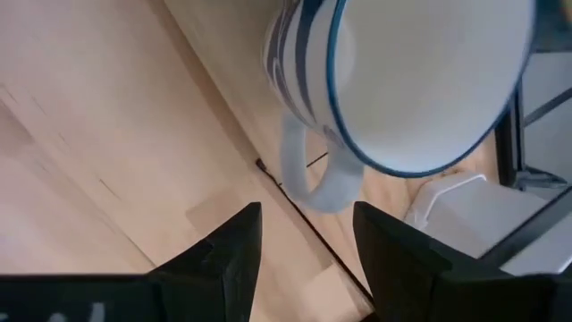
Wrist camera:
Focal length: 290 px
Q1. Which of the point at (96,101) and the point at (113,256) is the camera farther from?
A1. point at (113,256)

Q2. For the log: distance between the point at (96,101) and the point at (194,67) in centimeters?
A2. 7.2

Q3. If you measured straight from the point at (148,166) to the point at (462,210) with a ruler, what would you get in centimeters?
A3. 29.1

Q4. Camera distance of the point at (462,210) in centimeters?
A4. 28.1

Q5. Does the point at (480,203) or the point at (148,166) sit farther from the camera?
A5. point at (480,203)

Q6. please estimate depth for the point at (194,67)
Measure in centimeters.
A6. 21.8

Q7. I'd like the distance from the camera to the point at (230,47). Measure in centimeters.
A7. 18.2

